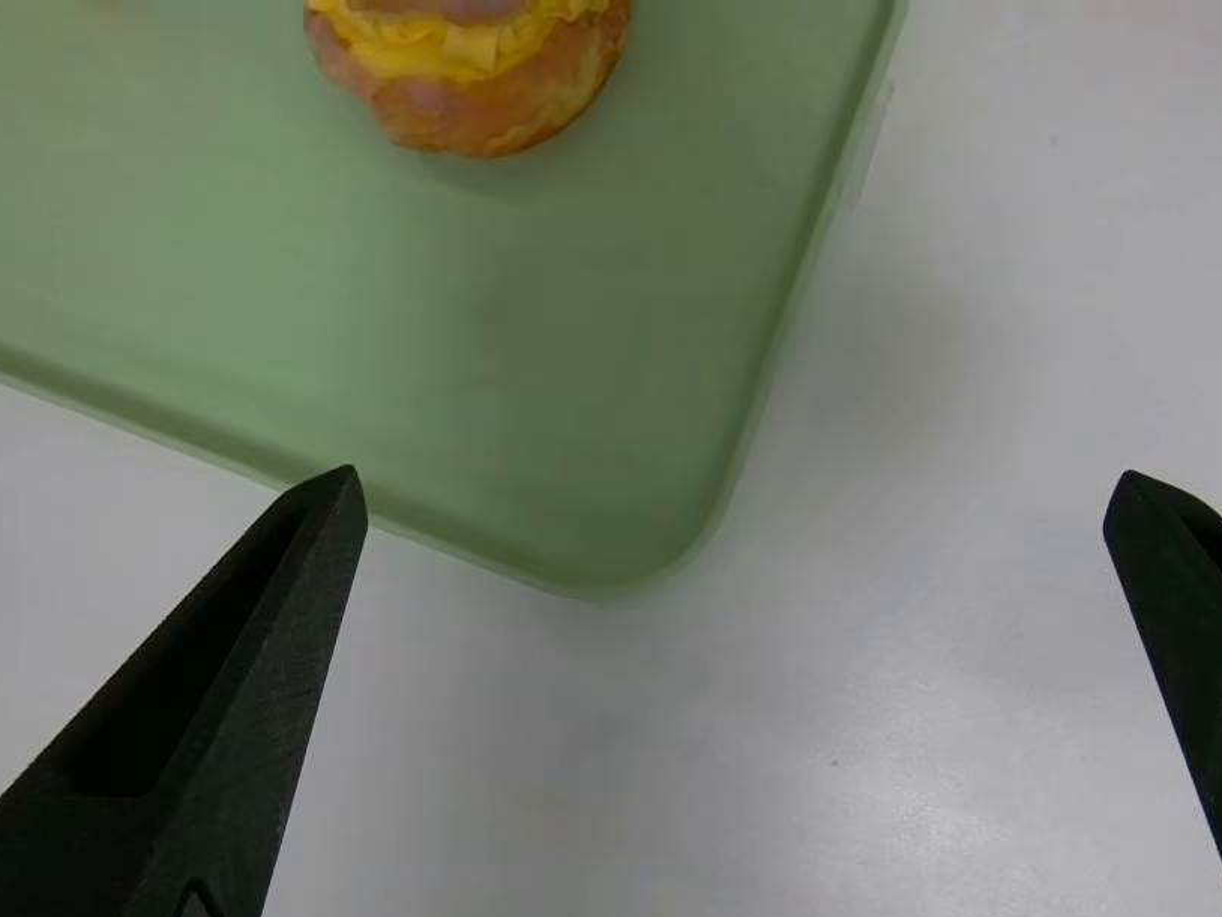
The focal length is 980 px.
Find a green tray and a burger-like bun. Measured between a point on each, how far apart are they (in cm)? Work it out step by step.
Green tray: at (75, 189), depth ≈ 25.8 cm
Burger-like bun: at (476, 114), depth ≈ 21.0 cm
Gap in the image plane ≈ 11.6 cm
Depth gap = 25.8 − 21.0 = 4.8 cm
Straight-line distance = √(gap in the image plane² + depth gap²) = √(11.6² + 4.8²) = 12.6 cm
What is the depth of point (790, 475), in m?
0.240
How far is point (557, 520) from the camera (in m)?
0.248
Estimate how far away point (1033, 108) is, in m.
0.225
